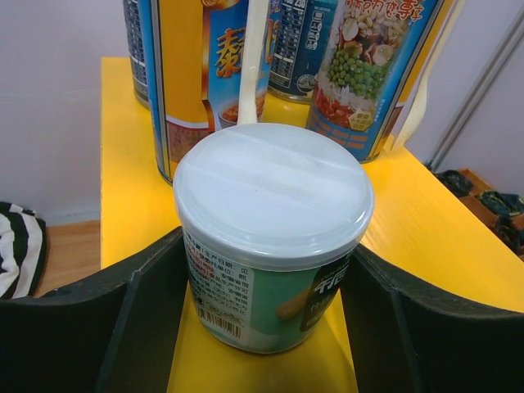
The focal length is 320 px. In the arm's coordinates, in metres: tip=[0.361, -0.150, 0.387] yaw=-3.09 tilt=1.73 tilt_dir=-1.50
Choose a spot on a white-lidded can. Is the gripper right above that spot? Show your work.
White-lidded can: pixel (273, 200)
Where the gripper would land: (265, 239)
Gap right in the picture: about -0.004 m
Gap up in the picture: about -0.032 m, after correcting for the viewing angle (in raw pixels, the point is above the landing spot)
Picture right, in the arm's axes = (cos(yaw), sin(yaw)) = (cos(-3.09), sin(-3.09)) = (-0.999, -0.052)
Picture up, in the arm's axes = (-sin(yaw), cos(yaw)) = (0.052, -0.999)
Move = gap right * picture right + gap up * picture up = -0.004 * (-0.999, -0.052) + (-0.032) * (0.052, -0.999) = (0.002, 0.032) m
Goal = tip + move = (0.361, -0.150) + (0.002, 0.032) = (0.363, -0.118) m
Length of the move = sqrt(0.002^2 + 0.032^2) = 0.032 m
Lined up (within 0.02 m)? 0.032 >= 0.02, so no
